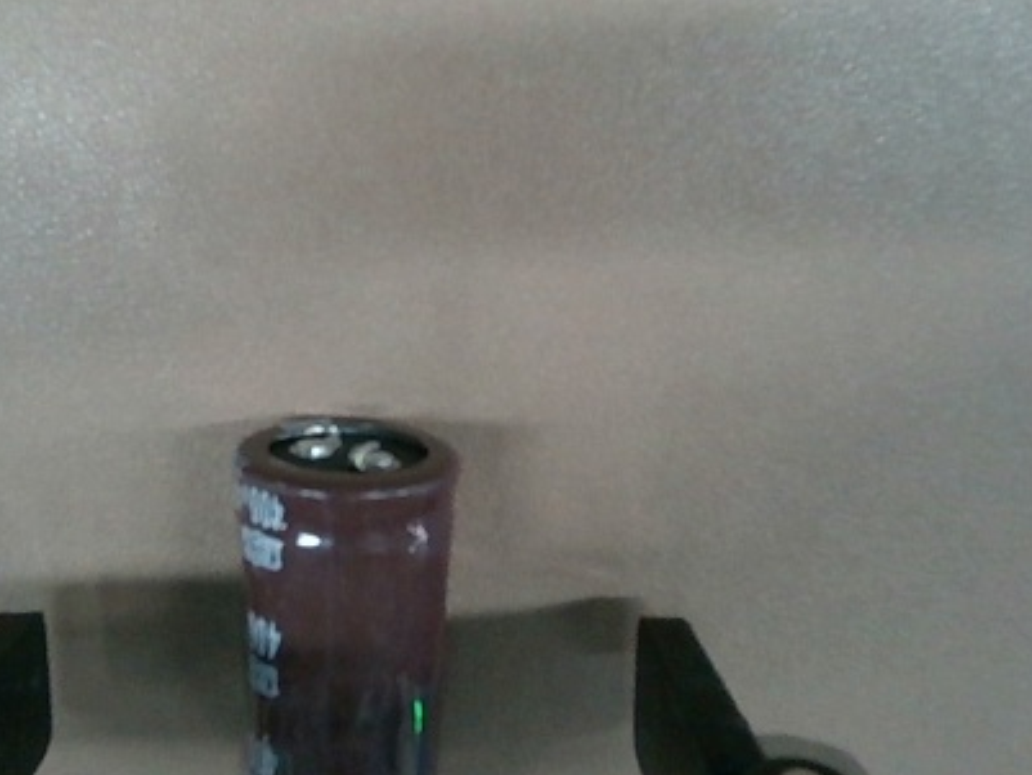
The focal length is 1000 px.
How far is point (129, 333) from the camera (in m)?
0.146
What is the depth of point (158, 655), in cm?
15.4
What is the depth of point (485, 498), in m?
0.149
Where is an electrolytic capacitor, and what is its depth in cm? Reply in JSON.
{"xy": [340, 670], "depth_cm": 12.2}
